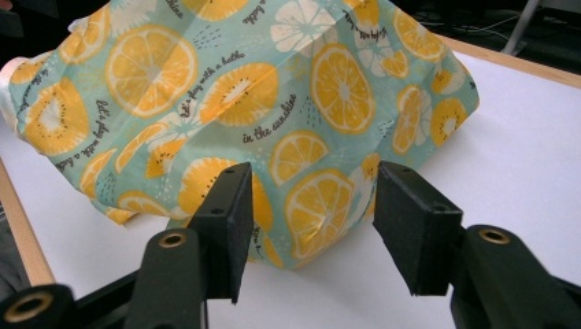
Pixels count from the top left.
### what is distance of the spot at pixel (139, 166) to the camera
14.3 cm

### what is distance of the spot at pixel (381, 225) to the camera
10.1 cm

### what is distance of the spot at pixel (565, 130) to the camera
30.0 cm

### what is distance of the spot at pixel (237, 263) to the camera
7.5 cm

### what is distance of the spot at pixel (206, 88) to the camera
16.3 cm

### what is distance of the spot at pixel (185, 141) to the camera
13.5 cm

